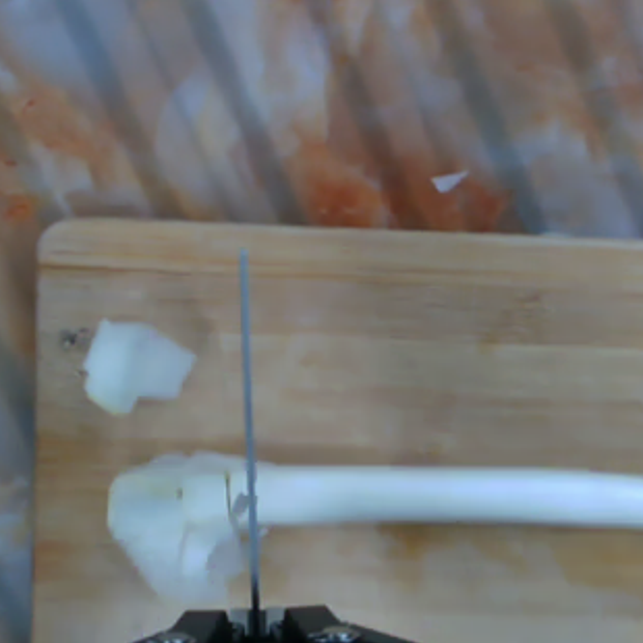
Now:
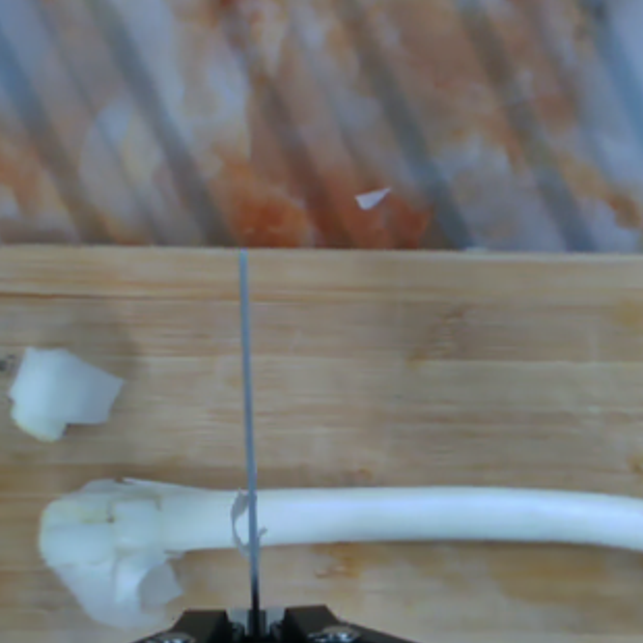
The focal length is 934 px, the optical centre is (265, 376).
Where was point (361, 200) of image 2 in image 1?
[438, 182]
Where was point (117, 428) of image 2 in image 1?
[186, 404]
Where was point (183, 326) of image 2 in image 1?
[257, 304]
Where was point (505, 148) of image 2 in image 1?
[580, 134]
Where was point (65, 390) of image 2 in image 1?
[139, 364]
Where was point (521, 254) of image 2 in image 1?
[597, 240]
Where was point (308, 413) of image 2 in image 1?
[378, 395]
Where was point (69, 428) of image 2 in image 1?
[140, 402]
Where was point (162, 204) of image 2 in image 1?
[237, 181]
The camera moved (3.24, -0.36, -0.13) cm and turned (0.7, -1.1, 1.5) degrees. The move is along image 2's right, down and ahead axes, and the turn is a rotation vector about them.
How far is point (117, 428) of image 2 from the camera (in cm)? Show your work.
Match in image 1: (186, 404)
Lens distortion: small
Without the rotation = (186, 404) rotated by (-0.7, 1.1, -1.5) degrees = (205, 417)
Parallax in x = 205 - 117 = 88 px
Pixels from centre = 205 - 265 = -60 px
Depth = (focal length * move right - pixels from centre * move ahead) / parallax = (934 * 3.24 - (-60) * (-0.13)) / 88 = (3026.16 - 7.8) / 88 = 3018.36 / 88 = 34.3 cm
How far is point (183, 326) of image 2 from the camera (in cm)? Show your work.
Match in image 1: (257, 304)
Lens distortion: small
Without the rotation = (257, 304) rotated by (-0.7, 1.1, -1.5) degrees = (273, 315)
Parallax in x = 273 - 183 = 90 px
Pixels from centre = 273 - 265 = 8 px
Depth = (focal length * move right - pixels from centre * move ahead) / parallax = (934 * 3.24 - 8 * (-0.13)) / 90 = (3026.16 - (-1.04)) / 90 = 3027.2 / 90 = 33.6 cm
